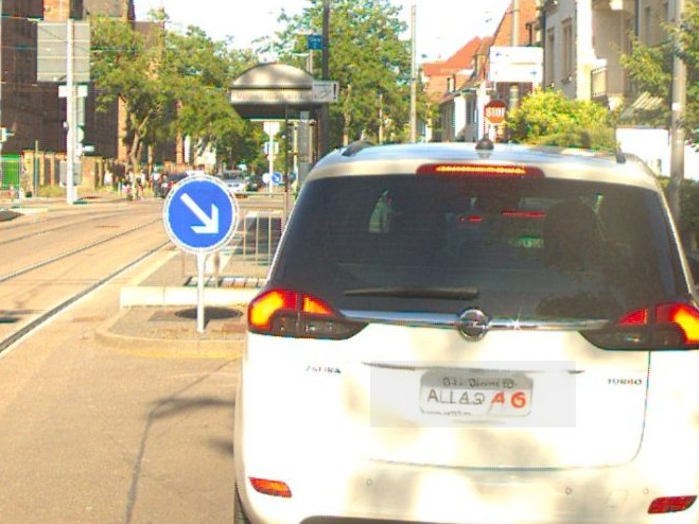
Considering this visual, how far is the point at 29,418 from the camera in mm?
10745

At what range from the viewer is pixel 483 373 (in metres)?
5.86

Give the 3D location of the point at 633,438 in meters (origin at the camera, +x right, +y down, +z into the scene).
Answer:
(0.97, 0.57, 5.85)

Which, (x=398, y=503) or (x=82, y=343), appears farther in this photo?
(x=82, y=343)

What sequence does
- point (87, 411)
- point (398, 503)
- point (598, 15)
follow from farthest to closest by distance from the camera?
point (598, 15) > point (87, 411) > point (398, 503)

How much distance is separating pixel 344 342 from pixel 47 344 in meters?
9.81

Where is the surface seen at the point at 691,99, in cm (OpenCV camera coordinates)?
(716, -324, 3555)

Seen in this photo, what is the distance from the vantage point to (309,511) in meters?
5.88

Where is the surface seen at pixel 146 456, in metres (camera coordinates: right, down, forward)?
(-1.10, 1.00, 9.41)

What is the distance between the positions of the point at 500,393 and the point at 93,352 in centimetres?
906

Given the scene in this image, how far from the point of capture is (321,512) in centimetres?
582

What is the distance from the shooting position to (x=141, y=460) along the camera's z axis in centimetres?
934

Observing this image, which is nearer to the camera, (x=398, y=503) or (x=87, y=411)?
(x=398, y=503)

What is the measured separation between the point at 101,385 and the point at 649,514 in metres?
7.29

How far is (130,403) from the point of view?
11507mm

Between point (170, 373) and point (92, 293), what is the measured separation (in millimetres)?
8833

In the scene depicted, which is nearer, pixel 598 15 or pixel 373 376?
pixel 373 376

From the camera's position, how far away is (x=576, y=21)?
220 feet

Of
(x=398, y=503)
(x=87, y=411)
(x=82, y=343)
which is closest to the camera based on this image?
(x=398, y=503)

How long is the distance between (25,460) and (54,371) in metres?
4.09

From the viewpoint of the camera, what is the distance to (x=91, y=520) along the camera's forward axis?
759 centimetres

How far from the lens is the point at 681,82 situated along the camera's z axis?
34.4 metres

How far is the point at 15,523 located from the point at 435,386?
2568 millimetres
